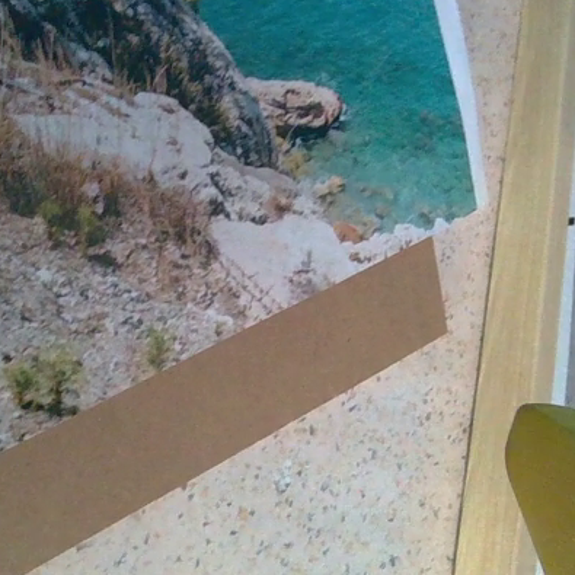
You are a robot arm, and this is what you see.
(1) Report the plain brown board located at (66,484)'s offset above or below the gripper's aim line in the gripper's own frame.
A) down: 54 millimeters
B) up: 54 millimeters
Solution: A
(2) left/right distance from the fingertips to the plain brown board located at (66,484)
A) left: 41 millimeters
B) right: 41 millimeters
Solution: A
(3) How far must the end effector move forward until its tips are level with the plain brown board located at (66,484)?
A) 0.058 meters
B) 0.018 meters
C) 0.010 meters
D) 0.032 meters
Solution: D
